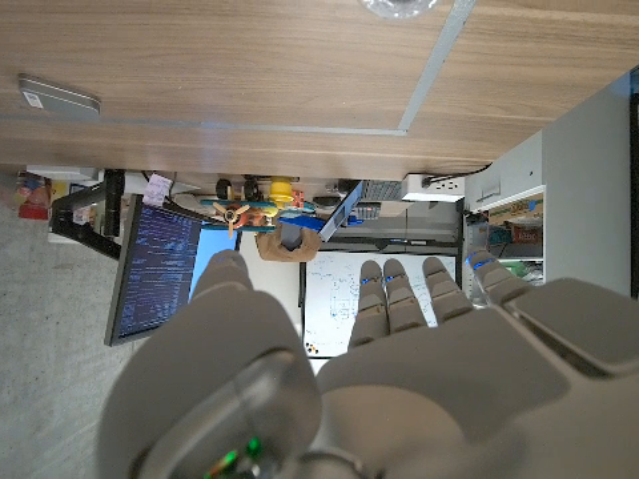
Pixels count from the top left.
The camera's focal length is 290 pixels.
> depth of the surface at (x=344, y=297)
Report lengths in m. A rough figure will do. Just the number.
2.2
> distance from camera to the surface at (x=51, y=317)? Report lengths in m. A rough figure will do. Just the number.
1.3
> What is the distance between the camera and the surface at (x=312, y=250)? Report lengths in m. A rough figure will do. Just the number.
2.2
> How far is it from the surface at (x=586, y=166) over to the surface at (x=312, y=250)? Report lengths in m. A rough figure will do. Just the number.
1.7
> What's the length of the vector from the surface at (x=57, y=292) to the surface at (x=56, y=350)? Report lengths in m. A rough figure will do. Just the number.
0.2
